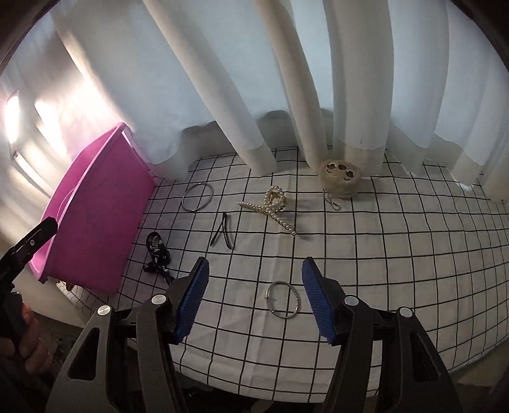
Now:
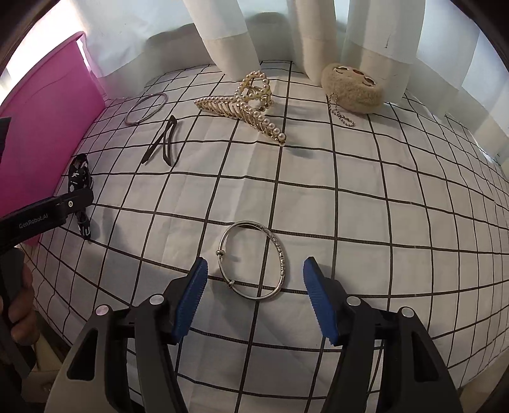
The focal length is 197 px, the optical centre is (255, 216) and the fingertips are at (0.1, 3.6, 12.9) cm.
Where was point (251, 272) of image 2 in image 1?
[282, 305]
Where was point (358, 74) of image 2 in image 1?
[341, 170]
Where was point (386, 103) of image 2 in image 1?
[368, 177]
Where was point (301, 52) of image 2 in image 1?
[303, 150]
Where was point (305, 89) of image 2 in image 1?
[308, 181]
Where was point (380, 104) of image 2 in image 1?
[359, 186]
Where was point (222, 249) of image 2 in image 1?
[267, 296]
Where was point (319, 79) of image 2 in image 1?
[317, 171]
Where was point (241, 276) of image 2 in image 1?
[277, 307]
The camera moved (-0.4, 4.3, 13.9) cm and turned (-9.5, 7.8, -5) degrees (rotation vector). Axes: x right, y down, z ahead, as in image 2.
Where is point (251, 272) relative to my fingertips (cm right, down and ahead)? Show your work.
Same point in image 1: (282, 305)
Lens distortion: small
With the camera's turn undone = (282, 305) rotated by (9.5, -7.8, 5) degrees = (248, 268)
Parallax in y = 268 − 272 = -4 px, too small to triangulate
Depth ≈ 12.6 cm
Right of the camera = (x − centre x) × depth ÷ focal length = (251 − 255) × 12.6 ÷ 197 = -0.3 cm
Down from the camera = (y − centre y) × depth ÷ focal length = (272 − 216) × 12.6 ÷ 197 = 3.6 cm
Offset = (right, down, depth) − fingertips = (-0.3, 3.6, 12.6) − (0.1, 3.6, 12.9) = (-0.4, 0.0, -0.3) cm
Would the fingertips close on that exact spot? yes
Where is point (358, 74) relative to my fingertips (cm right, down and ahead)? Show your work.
Same point in image 1: (341, 170)
Lens distortion: too large to triangulate
Depth ≈ 14.6 cm
Right of the camera ≈ 11.0 cm
Down from the camera ≈ -15.2 cm
Offset = (right, down, depth) − fingertips = (11.0, -15.2, 14.6) − (0.1, 3.6, 12.9) = (10.9, -18.8, 1.7) cm
Would the fingertips close on that exact spot? no
